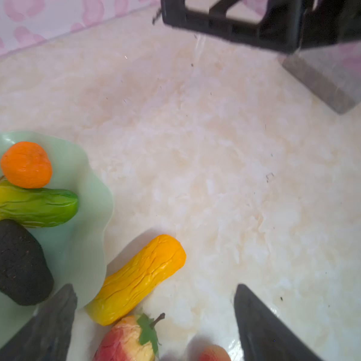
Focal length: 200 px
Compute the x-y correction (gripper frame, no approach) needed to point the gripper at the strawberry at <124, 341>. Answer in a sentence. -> The offset is 0.024 metres to the left and 0.114 metres down.
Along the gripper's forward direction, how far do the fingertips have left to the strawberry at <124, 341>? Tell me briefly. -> 0.040 metres from the fingertips.
